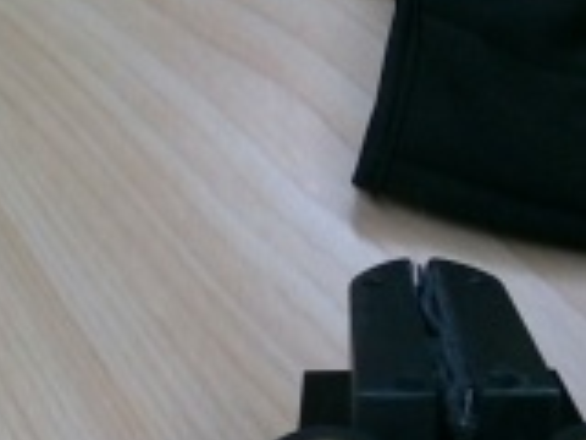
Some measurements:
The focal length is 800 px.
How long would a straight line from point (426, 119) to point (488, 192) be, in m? Estimated: 0.021 m.
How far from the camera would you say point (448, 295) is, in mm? 90 mm, roughly.
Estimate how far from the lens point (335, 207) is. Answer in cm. 17.1 cm or so.
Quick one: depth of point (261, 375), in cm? The depth is 15.0 cm.
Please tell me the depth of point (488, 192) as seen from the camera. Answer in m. 0.161 m, roughly.
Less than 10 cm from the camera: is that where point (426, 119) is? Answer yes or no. No
